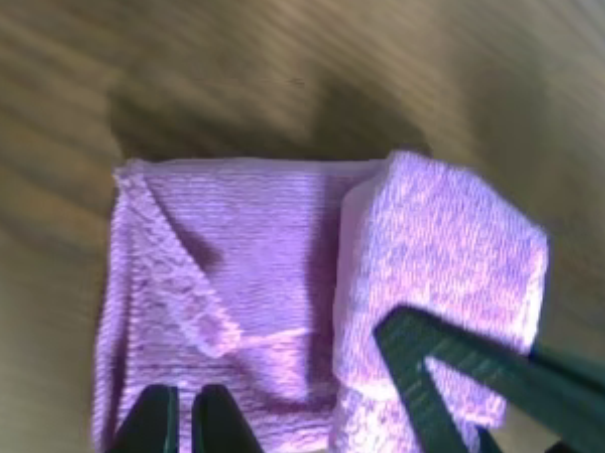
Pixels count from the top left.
Between the point at (325, 226) and the point at (585, 71), the more distant from the lens is the point at (585, 71).
Depth-wise, the point at (357, 19) exceeds the point at (184, 280) by 7.3 centimetres.
Looking through the camera, the point at (535, 19) is about 35.4 centimetres away.
